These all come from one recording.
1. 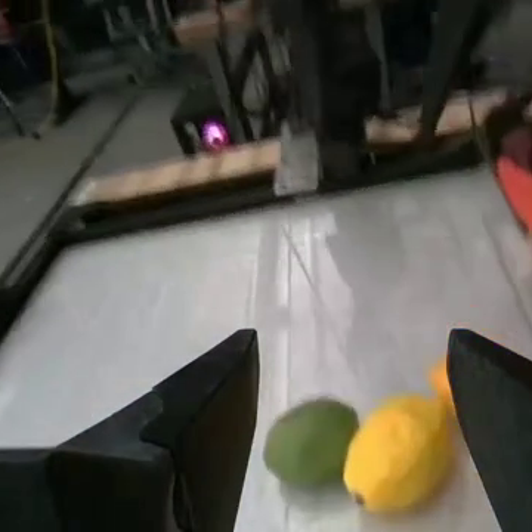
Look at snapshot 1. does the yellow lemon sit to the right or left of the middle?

Right.

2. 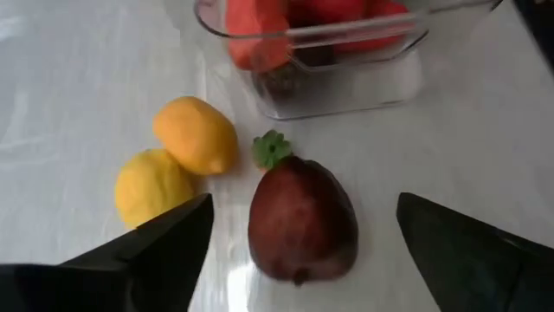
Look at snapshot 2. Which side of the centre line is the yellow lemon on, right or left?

Left.

